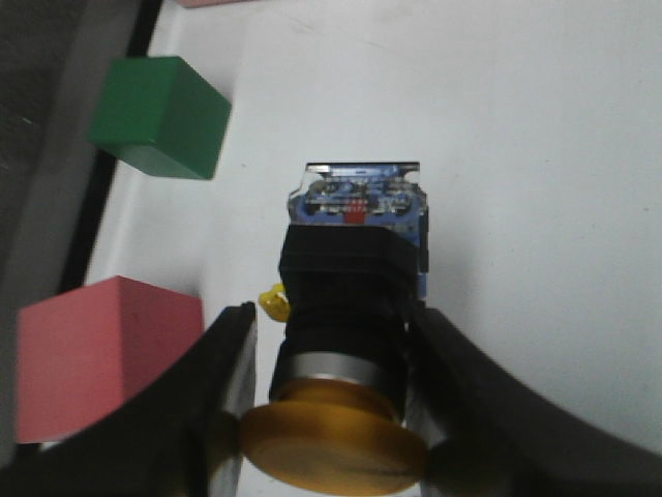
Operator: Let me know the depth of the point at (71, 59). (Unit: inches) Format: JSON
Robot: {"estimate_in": 10.9}
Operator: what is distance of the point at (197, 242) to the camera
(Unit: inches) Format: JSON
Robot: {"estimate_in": 11.0}
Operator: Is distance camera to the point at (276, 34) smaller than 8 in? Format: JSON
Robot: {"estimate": false}
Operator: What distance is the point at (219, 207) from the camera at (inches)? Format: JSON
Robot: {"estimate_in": 11.1}
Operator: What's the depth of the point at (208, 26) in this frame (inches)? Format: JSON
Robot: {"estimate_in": 12.9}
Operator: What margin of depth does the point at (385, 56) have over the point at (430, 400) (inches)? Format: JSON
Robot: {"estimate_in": 6.7}
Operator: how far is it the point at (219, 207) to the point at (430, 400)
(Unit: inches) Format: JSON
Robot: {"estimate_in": 8.0}
